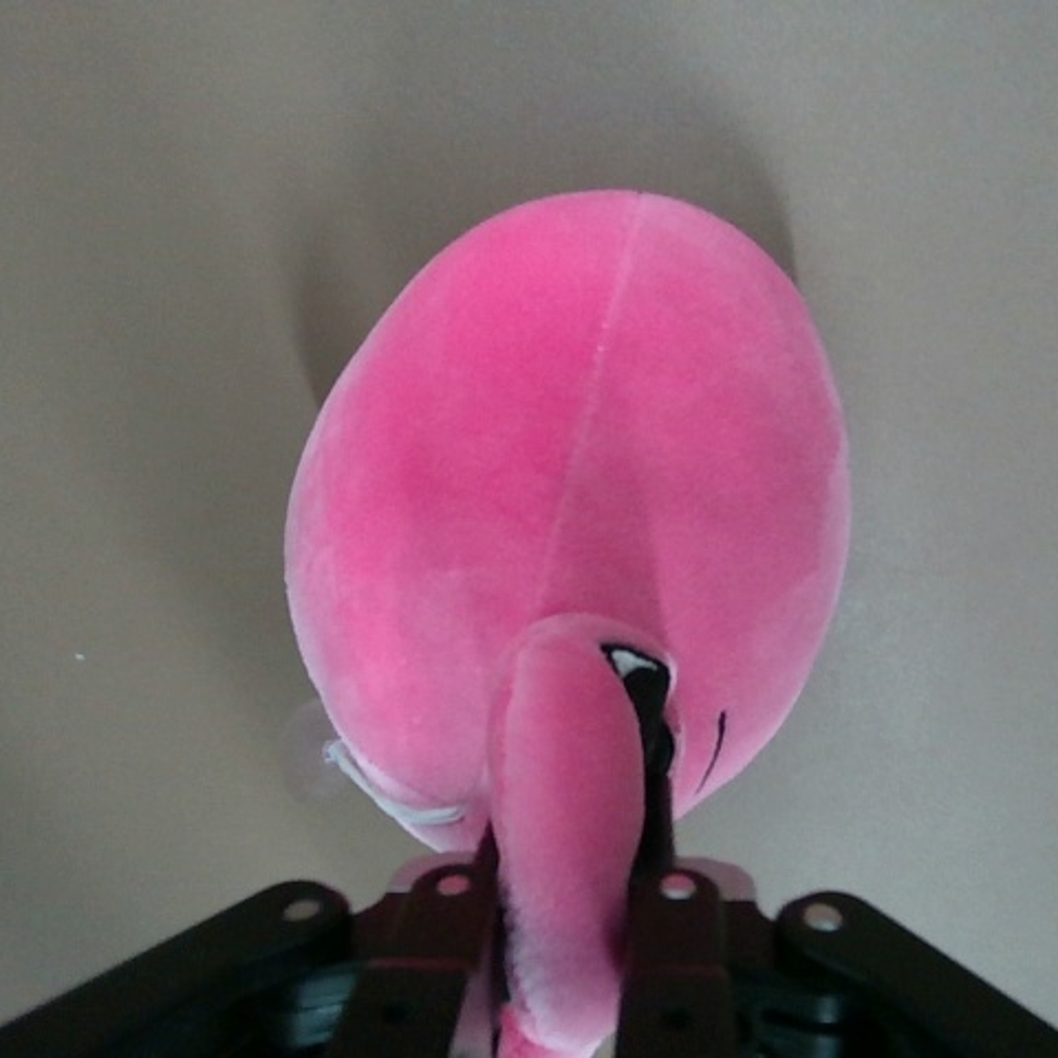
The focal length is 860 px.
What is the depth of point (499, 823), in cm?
13.8
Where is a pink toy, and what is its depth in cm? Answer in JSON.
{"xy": [571, 483], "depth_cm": 17.1}
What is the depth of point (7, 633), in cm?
34.7
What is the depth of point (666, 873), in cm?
12.5
